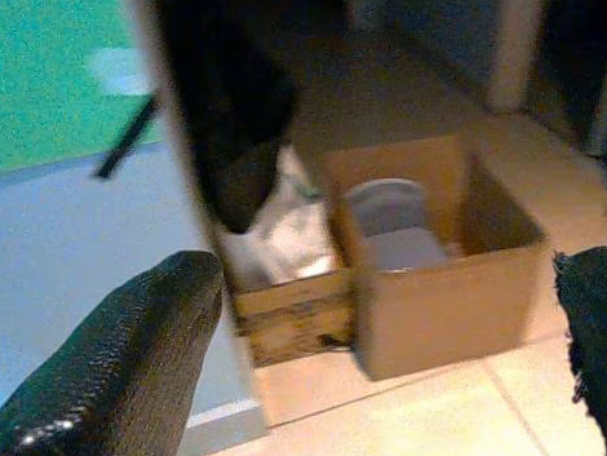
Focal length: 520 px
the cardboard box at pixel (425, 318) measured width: 30.6 cm
